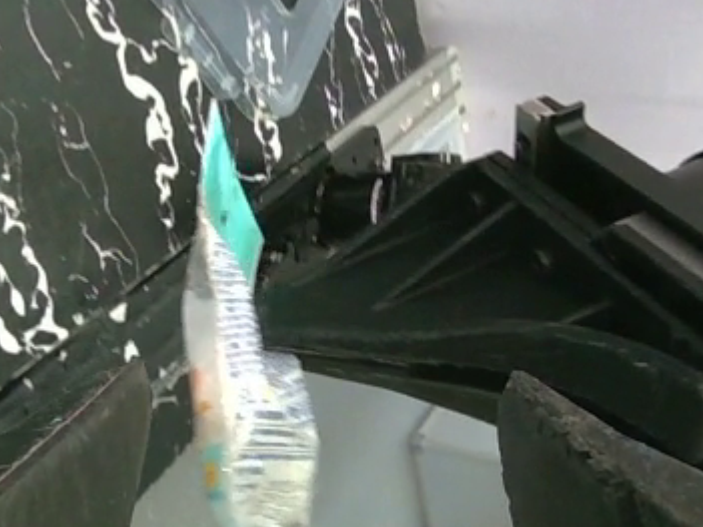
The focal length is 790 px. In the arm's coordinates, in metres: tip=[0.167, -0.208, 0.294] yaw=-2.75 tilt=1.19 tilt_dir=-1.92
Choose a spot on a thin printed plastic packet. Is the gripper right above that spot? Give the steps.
Thin printed plastic packet: at (255, 425)
Spot straight below the gripper: (207, 354)
Error right in the image ≈ 0.012 m
Error up in the image ≈ -0.018 m
Image right, in the arm's axes = (cos(yaw), sin(yaw)) = (cos(-2.75), sin(-2.75)) = (-0.924, -0.382)
Image up, in the arm's axes = (-sin(yaw), cos(yaw)) = (0.382, -0.924)
Move = error right × image right + error up × image up = 0.012 × (-0.924, -0.382) + (-0.018) × (0.382, -0.924) = (-0.018, 0.012) m
New position = tip + move = (0.167, -0.208) + (-0.018, 0.012) = (0.149, -0.196) m
Distance to move = √((-0.018)² + 0.012²) = 0.022 m
Lined up (within 0.02 m)? 0.022 ≥ 0.02, so no
